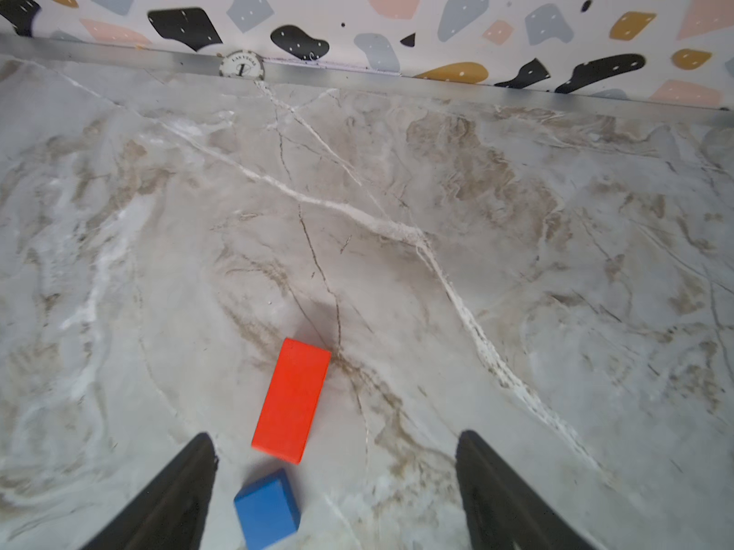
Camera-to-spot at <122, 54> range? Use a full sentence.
The distance between the lens and the spot at <122, 54> is 0.252 m.

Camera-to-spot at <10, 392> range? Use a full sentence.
The distance between the lens and the spot at <10, 392> is 0.187 m.

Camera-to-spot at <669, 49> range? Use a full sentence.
The distance between the lens and the spot at <669, 49> is 0.251 m.

